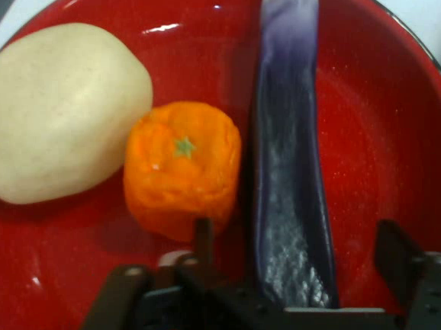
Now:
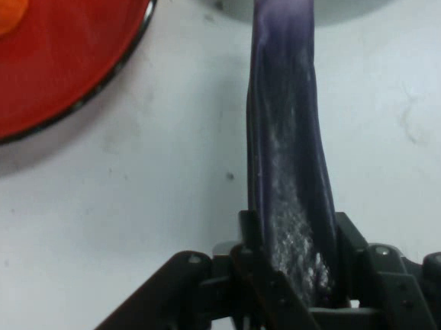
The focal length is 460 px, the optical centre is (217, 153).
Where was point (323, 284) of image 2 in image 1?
moved
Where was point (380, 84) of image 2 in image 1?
out of view
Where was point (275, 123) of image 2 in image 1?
moved
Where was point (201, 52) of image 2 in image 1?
out of view
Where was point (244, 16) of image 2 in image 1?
out of view
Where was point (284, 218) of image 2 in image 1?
moved
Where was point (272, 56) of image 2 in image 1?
moved
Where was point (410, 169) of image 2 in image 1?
out of view
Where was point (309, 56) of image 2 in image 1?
moved
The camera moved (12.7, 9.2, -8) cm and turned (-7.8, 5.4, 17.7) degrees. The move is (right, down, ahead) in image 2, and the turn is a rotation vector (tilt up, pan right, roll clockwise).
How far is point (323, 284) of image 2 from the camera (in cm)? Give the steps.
Match in image 1: it moved, so can't triangulate
Depth by eye: about 15.6 cm
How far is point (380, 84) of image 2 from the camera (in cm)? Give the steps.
Match in image 1: out of view, so can't triangulate
Depth by eye: about 29.3 cm
